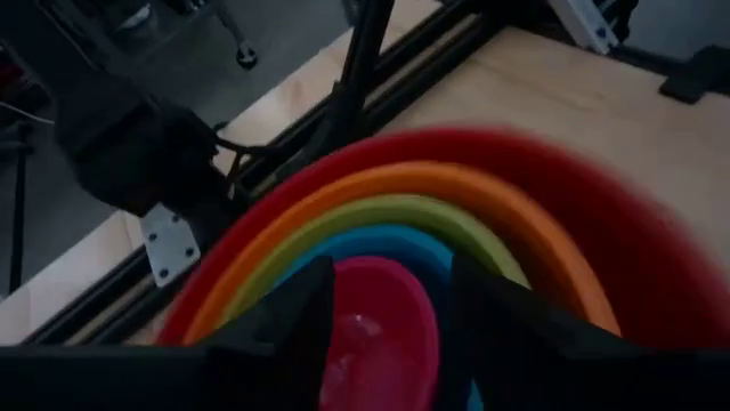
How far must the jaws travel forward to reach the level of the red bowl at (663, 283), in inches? 1.6 inches
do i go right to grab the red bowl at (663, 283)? yes
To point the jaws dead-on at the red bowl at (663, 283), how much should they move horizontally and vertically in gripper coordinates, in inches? right: 4.6 inches, down: 1.1 inches
